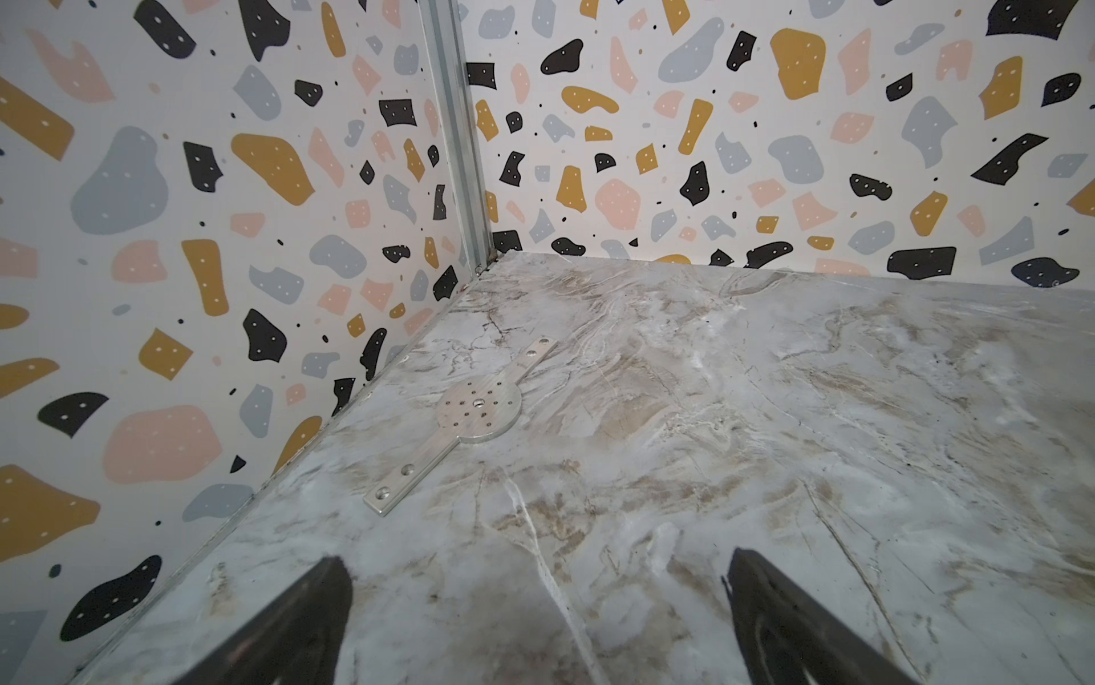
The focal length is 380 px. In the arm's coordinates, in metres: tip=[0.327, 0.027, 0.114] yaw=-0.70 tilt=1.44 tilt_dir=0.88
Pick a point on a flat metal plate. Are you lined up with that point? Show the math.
Flat metal plate: pixel (474, 409)
Spot straight below the gripper: below the picture
Gap right in the picture ~ -0.055 m
Gap up in the picture ~ 0.175 m
Picture right, in the arm's axes = (cos(yaw), sin(yaw)) = (cos(-0.70), sin(-0.70)) = (0.765, -0.644)
Picture up, in the arm's axes = (-sin(yaw), cos(yaw)) = (0.644, 0.765)
Move = gap right * picture right + gap up * picture up = -0.055 * (0.765, -0.644) + 0.175 * (0.644, 0.765) = (0.071, 0.169) m
Goal = tip + move = (0.327, 0.027) + (0.071, 0.169) = (0.398, 0.196) m
Distance to move = sqrt(0.071**2 + 0.169**2) = 0.183 m
Lined up (within 0.02 m)? 0.183 >= 0.02, so no
